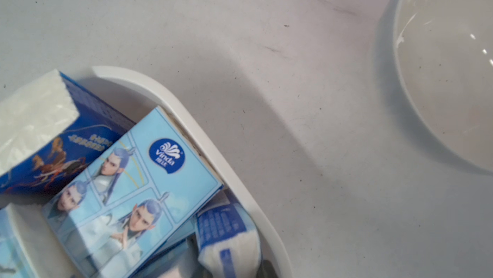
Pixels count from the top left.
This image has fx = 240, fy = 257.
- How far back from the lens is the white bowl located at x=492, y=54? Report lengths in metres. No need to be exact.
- Close to 0.18 m.
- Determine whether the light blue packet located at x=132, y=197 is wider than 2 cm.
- yes
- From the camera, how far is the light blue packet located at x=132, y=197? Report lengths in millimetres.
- Roughly 112 mm.
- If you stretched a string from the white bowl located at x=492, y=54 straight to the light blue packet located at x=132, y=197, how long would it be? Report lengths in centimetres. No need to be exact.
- Close to 27 cm.
